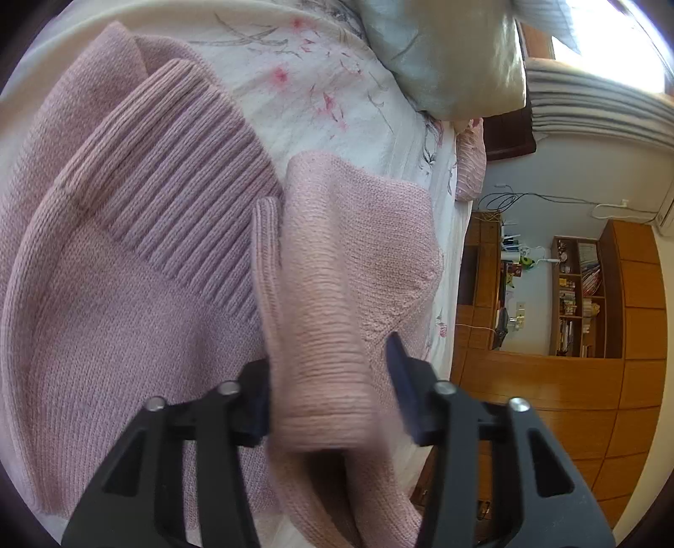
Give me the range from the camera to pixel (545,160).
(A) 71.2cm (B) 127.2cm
B
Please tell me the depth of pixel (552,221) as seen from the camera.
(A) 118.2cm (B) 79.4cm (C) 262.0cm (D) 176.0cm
D
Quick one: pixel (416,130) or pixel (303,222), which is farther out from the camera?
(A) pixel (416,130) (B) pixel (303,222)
A
